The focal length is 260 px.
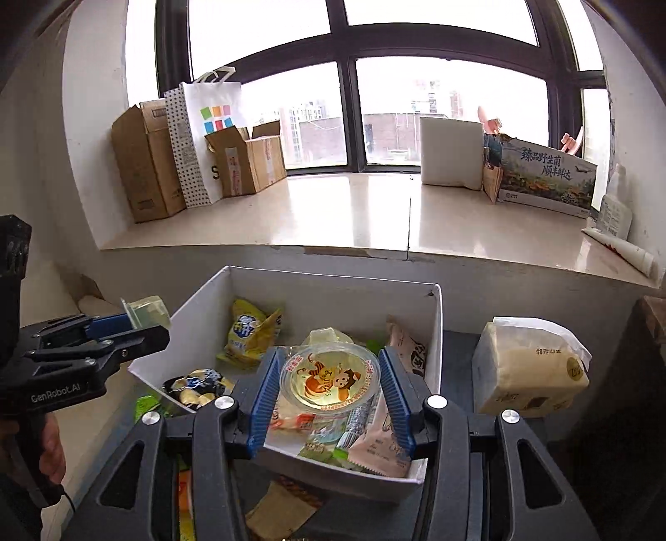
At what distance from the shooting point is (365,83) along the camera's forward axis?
2.016 ft

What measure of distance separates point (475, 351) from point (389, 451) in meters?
0.189

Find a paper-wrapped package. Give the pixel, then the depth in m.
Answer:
(529, 366), 0.193 m

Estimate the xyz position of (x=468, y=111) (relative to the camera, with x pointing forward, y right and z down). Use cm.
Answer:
(56.9, 43.8, -55.3)

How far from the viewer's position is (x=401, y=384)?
0.085 metres

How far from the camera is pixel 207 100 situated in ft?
1.834

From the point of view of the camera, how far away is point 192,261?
1.448 ft

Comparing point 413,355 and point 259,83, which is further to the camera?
point 259,83

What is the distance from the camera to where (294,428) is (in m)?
0.249

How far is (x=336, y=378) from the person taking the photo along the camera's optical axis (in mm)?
112

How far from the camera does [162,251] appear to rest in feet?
1.500

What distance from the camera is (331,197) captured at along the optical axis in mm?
545

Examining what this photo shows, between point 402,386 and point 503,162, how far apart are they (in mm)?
580

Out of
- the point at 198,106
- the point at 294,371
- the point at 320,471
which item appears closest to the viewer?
the point at 294,371

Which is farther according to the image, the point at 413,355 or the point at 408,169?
the point at 408,169

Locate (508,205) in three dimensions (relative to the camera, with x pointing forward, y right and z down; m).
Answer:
(0.438, 0.394, -0.181)

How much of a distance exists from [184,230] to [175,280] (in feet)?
0.374

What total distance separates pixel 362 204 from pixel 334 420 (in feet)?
1.295
